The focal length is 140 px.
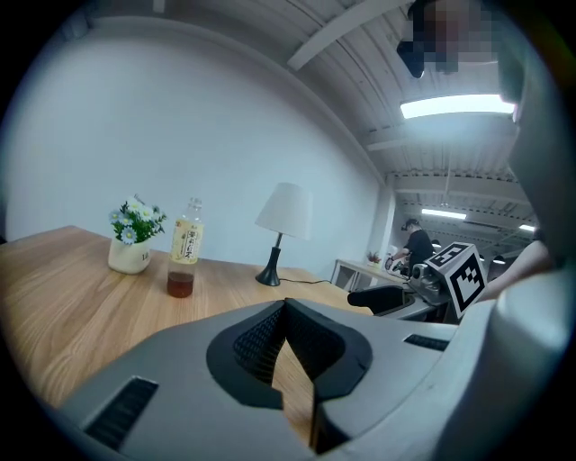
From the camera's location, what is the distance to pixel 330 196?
1.442 metres

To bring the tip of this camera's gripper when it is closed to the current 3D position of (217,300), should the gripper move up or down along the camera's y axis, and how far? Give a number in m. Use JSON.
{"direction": "down", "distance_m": 0.116}

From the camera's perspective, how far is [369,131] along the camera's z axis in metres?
1.507

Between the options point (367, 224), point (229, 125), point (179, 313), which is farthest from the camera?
point (367, 224)

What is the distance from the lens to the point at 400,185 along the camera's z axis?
2.155 metres

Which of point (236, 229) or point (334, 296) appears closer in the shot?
point (334, 296)

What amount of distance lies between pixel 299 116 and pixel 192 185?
1125 mm

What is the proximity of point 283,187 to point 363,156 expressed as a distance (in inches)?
76.22

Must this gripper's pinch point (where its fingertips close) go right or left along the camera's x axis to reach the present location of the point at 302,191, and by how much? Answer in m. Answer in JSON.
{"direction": "right", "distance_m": 0.035}

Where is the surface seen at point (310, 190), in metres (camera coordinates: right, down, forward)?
(0.220, -0.369, 1.276)

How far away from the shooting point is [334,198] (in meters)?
1.480

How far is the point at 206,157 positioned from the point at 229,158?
16.9 cm

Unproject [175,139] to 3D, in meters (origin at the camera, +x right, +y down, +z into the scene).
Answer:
(-0.769, -0.618, 0.672)

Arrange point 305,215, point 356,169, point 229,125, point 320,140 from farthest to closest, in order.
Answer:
point 356,169 → point 320,140 → point 229,125 → point 305,215

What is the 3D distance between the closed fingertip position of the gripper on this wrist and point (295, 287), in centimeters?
39.0

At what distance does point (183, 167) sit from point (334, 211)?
148.6 centimetres

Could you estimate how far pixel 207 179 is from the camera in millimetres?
845

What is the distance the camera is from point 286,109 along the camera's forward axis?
99.9 cm

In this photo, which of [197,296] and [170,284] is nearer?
[170,284]

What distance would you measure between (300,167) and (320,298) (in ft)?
3.613

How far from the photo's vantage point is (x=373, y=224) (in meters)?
2.233

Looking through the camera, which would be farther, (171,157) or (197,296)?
(171,157)

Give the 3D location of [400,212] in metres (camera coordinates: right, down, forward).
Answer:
(3.171, -0.457, 3.116)

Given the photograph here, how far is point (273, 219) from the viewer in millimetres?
364

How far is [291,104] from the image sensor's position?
1008 millimetres

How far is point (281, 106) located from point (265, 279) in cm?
137.5

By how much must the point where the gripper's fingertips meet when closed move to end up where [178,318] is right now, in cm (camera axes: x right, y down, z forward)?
(-20.7, 11.1, 7.0)
